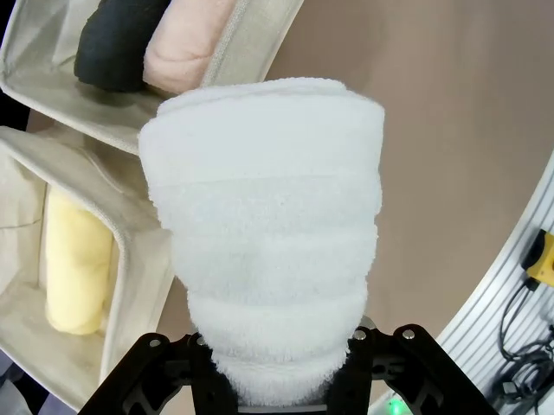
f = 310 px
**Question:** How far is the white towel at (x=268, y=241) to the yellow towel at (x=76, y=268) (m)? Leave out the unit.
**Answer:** 0.297

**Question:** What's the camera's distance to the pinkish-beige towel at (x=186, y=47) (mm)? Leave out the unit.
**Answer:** 198

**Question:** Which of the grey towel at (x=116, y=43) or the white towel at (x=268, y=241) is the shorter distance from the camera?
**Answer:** white towel

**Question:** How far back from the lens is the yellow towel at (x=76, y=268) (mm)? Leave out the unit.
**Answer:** 283

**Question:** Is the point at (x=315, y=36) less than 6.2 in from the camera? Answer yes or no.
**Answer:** No.

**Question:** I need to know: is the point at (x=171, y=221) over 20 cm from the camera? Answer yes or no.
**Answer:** No.

